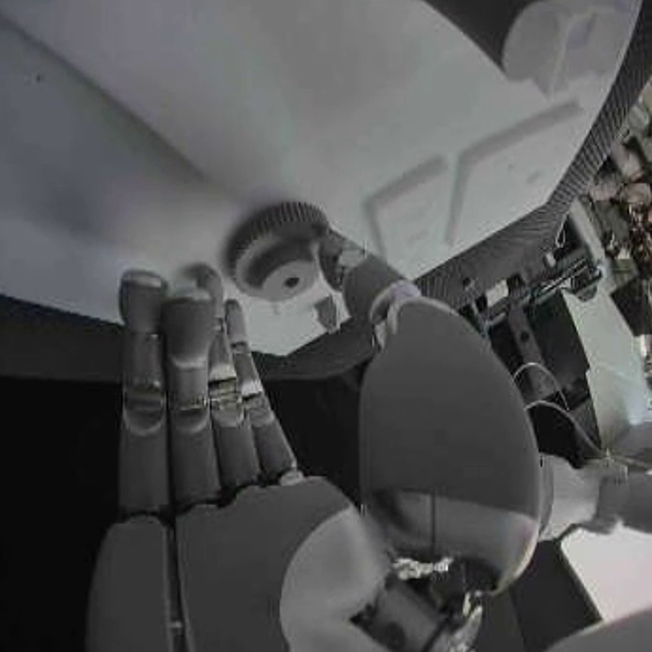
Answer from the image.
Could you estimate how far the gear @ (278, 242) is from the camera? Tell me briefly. The camera is separated from the gear @ (278, 242) by 124 mm.
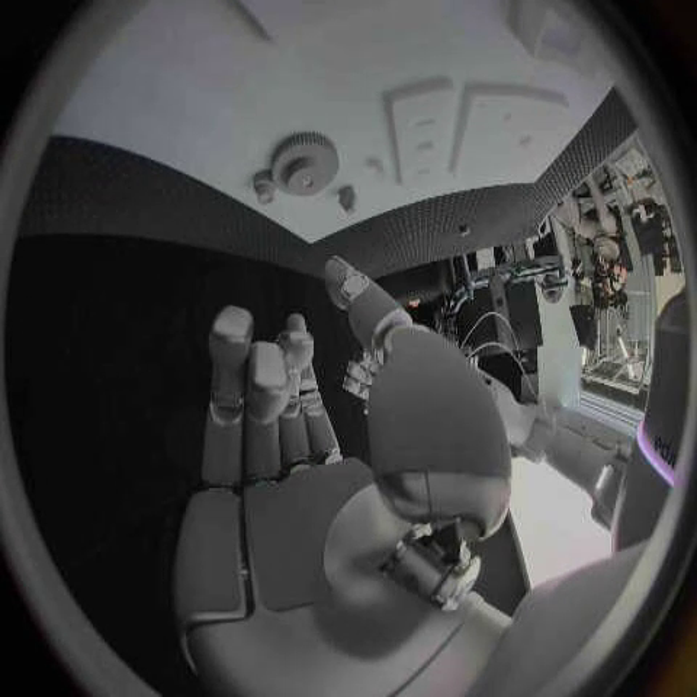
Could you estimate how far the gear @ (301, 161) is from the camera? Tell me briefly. The camera is separated from the gear @ (301, 161) by 132 mm.
